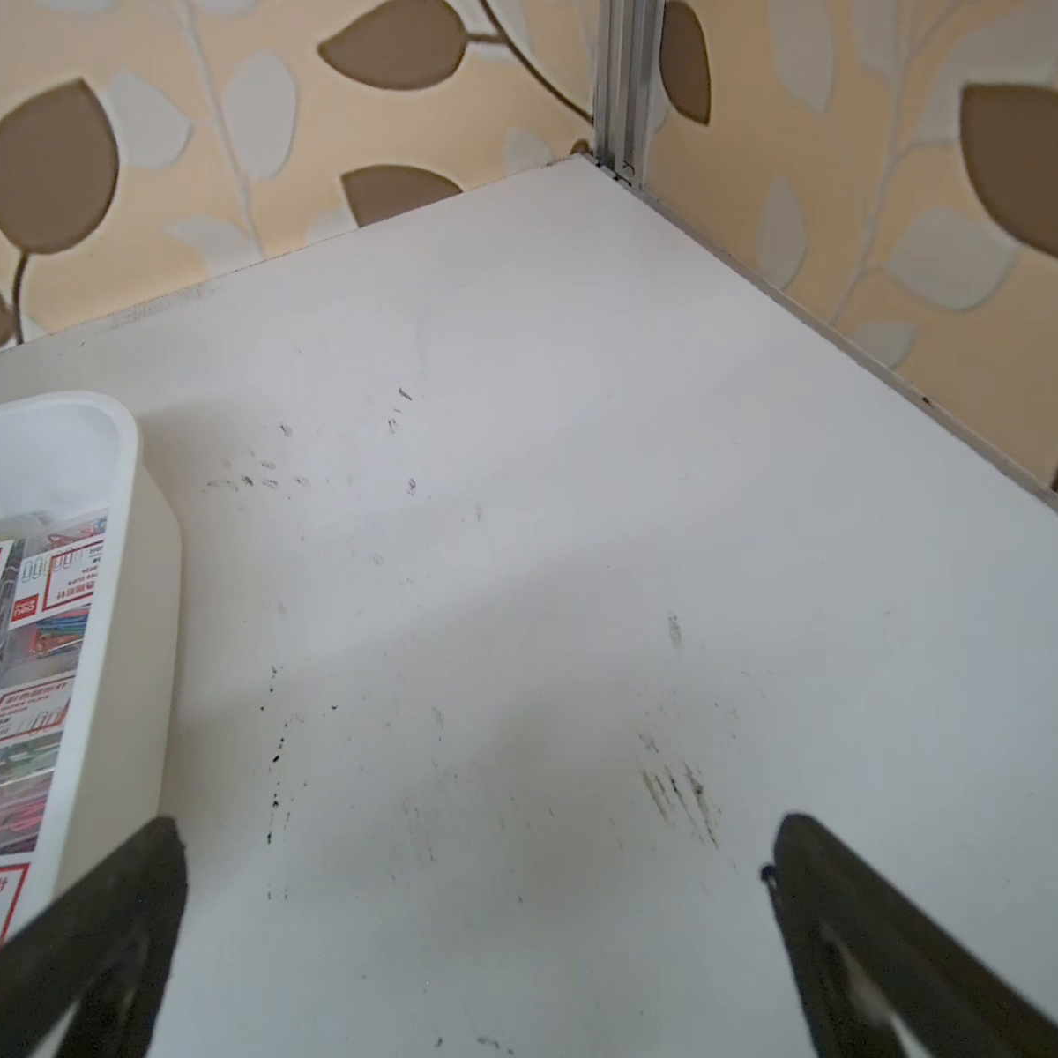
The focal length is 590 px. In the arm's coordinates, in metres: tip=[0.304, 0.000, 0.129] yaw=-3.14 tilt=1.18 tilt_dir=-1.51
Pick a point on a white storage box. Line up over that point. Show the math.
White storage box: pixel (44, 453)
Spot straight below the gripper: (529, 960)
Offset right in the image ~ -0.219 m
Offset up in the image ~ 0.180 m
Image right, in the arm's axes = (cos(yaw), sin(yaw)) = (cos(-3.14), sin(-3.14)) = (-1.000, -0.002)
Image up, in the arm's axes = (-sin(yaw), cos(yaw)) = (0.002, -1.000)
Move = offset right * image right + offset up * image up = -0.219 * (-1.000, -0.002) + 0.180 * (0.002, -1.000) = (0.219, -0.180) m
New position = tip + move = (0.304, 0.000) + (0.219, -0.180) = (0.523, -0.180) m
Distance to move = sqrt(0.219**2 + (-0.180)**2) = 0.283 m
Lined up before moving (within 0.02 m)? 0.283 >= 0.02, so no
